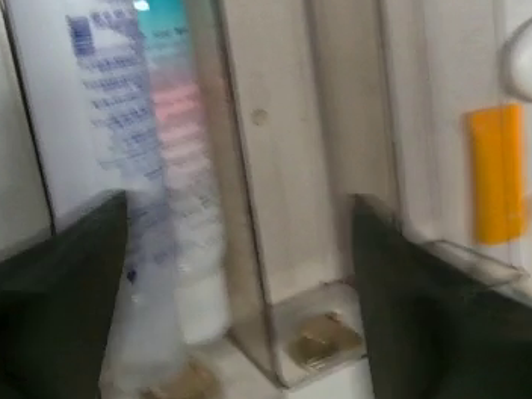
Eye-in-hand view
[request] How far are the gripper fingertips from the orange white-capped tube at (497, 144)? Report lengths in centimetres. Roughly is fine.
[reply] 29 centimetres.
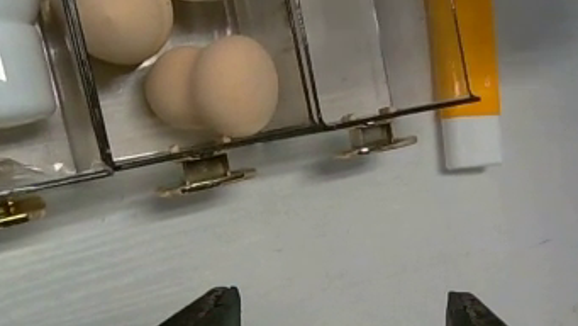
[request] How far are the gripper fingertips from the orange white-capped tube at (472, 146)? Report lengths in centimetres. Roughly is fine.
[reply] 23 centimetres.
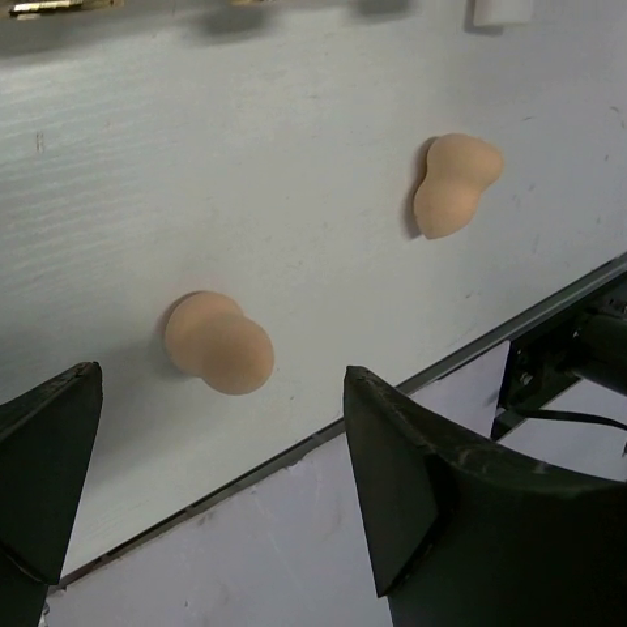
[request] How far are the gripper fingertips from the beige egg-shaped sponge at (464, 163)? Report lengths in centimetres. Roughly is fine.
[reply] 19 centimetres.
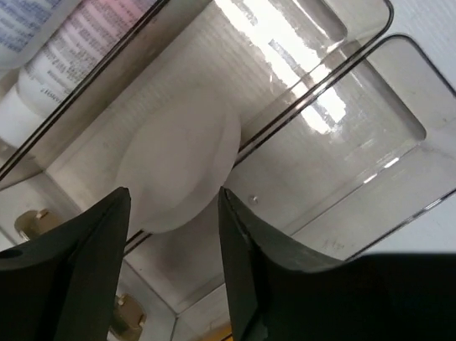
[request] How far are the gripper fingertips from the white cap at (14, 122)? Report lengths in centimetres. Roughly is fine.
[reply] 12 centimetres.
